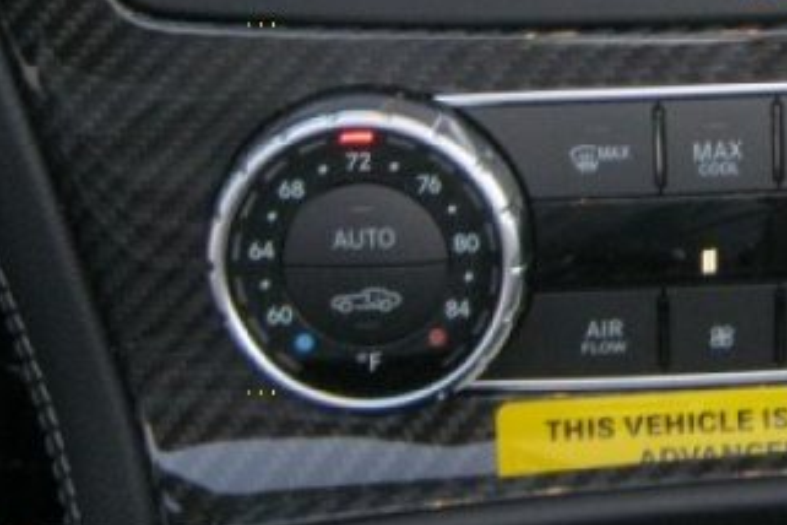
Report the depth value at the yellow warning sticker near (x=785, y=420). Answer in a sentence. The camera sees the yellow warning sticker near (x=785, y=420) at a depth of 520 millimetres.
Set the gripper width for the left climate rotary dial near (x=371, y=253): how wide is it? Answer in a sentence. The left climate rotary dial near (x=371, y=253) measures 56 millimetres across.
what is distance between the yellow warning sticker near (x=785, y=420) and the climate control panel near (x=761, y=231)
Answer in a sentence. The distance of the yellow warning sticker near (x=785, y=420) from the climate control panel near (x=761, y=231) is about 37 millimetres.
